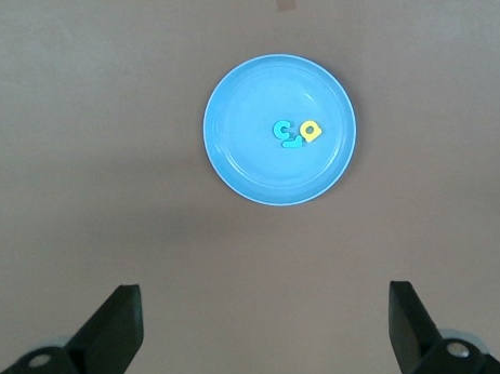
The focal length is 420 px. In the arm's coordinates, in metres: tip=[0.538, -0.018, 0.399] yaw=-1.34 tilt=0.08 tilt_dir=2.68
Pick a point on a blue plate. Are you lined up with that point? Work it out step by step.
Blue plate: pixel (280, 119)
Where the gripper would land: (302, 136)
Gap right in the image ≈ -0.029 m
Gap up in the image ≈ 0.022 m
Image right, in the arm's axes = (cos(yaw), sin(yaw)) = (cos(-1.34), sin(-1.34)) = (0.229, -0.973)
Image up, in the arm's axes = (-sin(yaw), cos(yaw)) = (0.973, 0.229)
Move = gap right · image right + gap up · image up = -0.029 · (0.229, -0.973) + 0.022 · (0.973, 0.229) = (0.015, 0.033) m
Goal = tip + move = (0.538, -0.018) + (0.015, 0.033) = (0.553, 0.015) m
Length of the move = √(0.015² + 0.033²) = 0.036 m
Lined up (within 0.02 m)? 0.036 ≥ 0.02, so no
